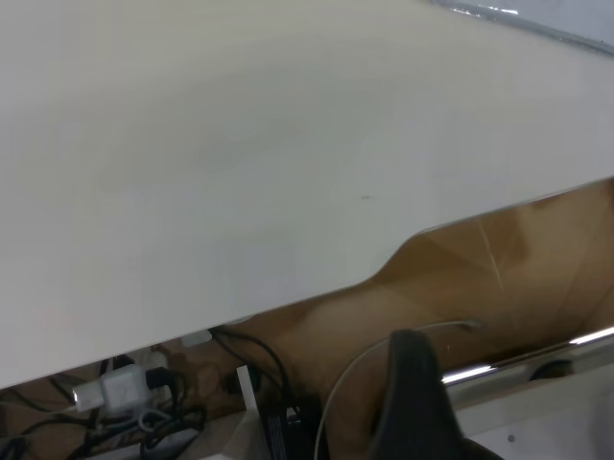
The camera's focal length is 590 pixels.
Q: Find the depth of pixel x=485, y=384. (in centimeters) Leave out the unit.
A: 85
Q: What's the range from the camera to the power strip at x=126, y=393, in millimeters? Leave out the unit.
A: 1037
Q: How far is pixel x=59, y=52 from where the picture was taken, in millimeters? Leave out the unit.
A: 451
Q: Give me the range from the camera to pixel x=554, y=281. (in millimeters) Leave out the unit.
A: 1218
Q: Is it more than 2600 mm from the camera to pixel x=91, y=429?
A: No
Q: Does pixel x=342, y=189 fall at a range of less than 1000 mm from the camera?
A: Yes
